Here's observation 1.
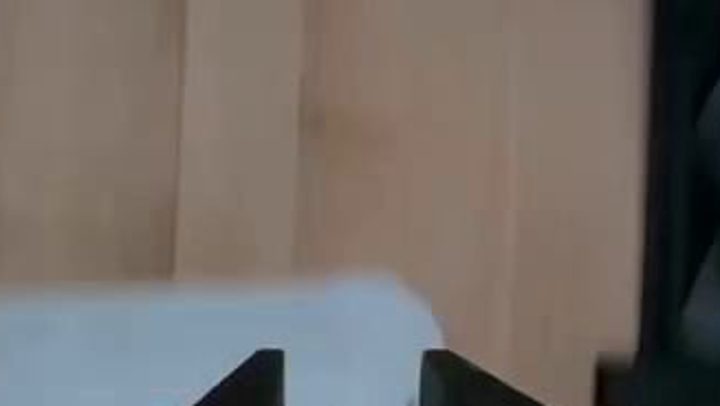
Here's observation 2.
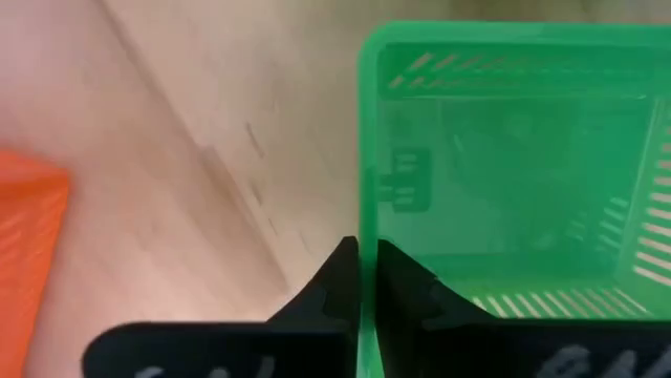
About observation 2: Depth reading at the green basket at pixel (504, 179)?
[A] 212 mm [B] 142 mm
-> B
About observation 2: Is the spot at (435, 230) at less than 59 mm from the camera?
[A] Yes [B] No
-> B
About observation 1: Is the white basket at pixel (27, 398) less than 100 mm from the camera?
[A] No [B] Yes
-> A
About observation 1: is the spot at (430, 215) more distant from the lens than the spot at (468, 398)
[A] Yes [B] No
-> A
